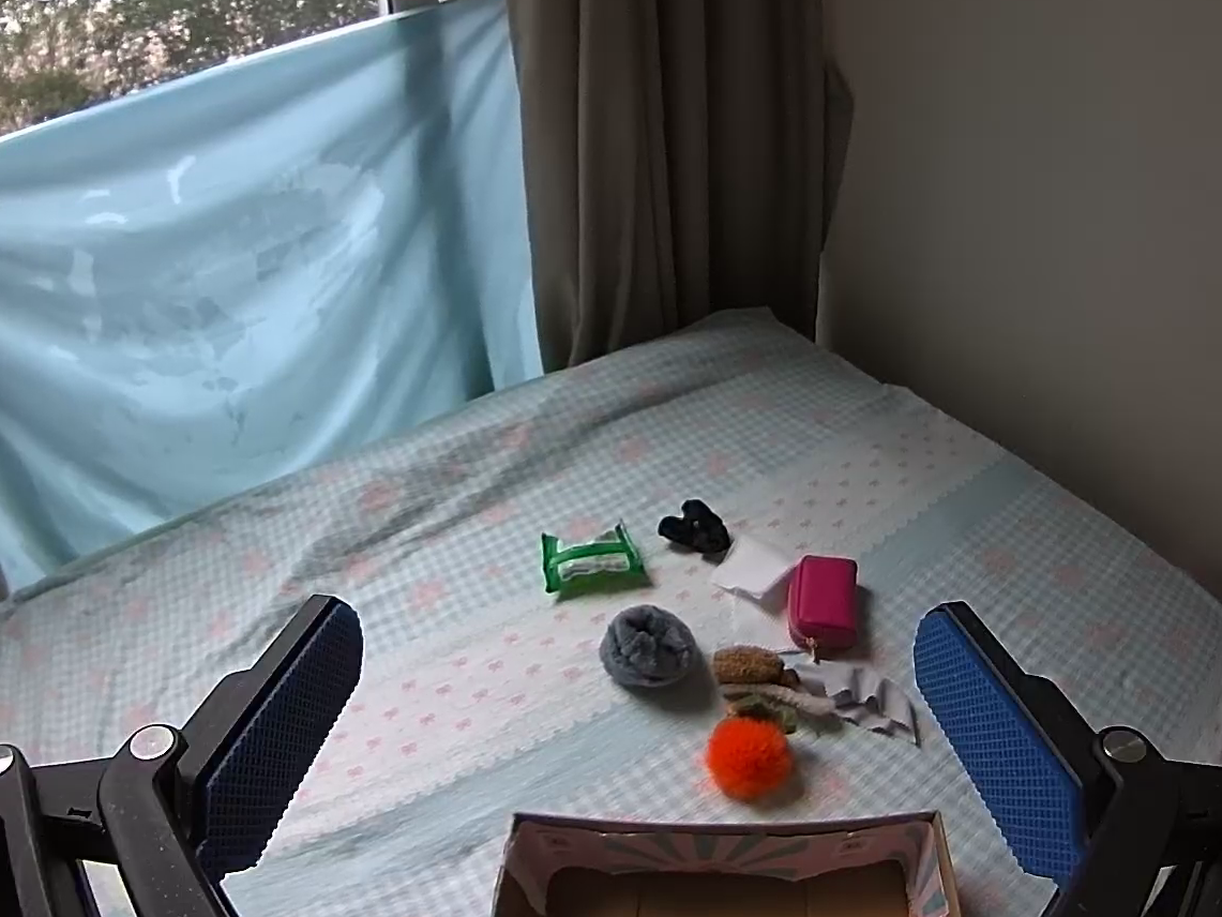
Prompt: Would a right-to-left scan of this photo reach the pink pouch before the green packet @ column 590, row 560?
Response: yes

Prompt: If the image were flipped only top to bottom, which side of the pink pouch would the green packet @ column 590, row 560 be on, right or left?
Response: left

Prompt: Assuming grippers parked at each side edge of the image and the closer one picks things up, will the left gripper pick up the grey-white cloth @ column 866, row 705?
Response: no

